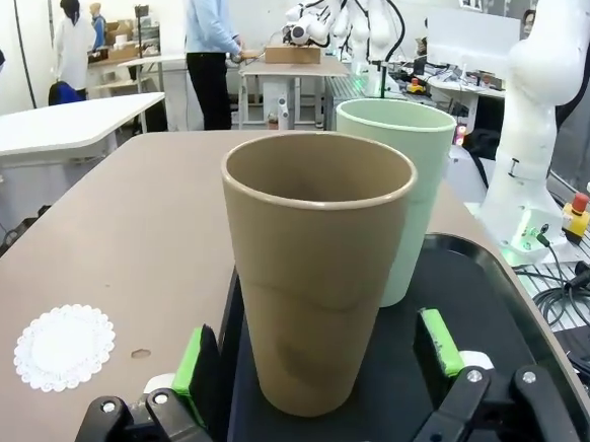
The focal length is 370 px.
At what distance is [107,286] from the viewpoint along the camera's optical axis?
0.317 m

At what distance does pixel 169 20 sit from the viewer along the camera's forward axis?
3.155 metres

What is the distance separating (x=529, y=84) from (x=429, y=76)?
177.6 centimetres

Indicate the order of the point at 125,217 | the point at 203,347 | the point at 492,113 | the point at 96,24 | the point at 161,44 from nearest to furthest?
the point at 203,347, the point at 125,217, the point at 492,113, the point at 161,44, the point at 96,24

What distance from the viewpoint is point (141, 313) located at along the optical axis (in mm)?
291

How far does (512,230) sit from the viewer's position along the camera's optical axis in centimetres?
60.9

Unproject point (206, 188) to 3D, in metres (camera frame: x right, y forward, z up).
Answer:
(-0.124, 0.503, 0.046)

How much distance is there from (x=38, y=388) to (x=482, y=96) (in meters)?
2.435

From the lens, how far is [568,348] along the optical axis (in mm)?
396

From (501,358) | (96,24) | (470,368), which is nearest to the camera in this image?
(470,368)

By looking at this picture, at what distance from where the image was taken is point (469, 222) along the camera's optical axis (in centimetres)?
43.3

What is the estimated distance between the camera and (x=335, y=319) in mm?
159

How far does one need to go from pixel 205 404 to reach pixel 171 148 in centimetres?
61.3

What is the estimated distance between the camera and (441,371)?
95 millimetres

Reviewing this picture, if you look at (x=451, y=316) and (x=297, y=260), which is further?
(x=451, y=316)

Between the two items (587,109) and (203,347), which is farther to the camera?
(587,109)

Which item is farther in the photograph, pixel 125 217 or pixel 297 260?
pixel 125 217

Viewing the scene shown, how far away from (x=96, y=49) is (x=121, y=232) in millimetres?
4399

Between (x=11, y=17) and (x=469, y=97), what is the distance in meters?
5.197

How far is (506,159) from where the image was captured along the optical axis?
1.925ft

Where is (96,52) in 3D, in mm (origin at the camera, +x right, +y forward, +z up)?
(-2326, 3560, 1985)

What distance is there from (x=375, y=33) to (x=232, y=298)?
1.890 metres

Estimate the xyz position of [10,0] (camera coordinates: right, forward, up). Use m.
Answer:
(-3.644, 3.024, 2.832)
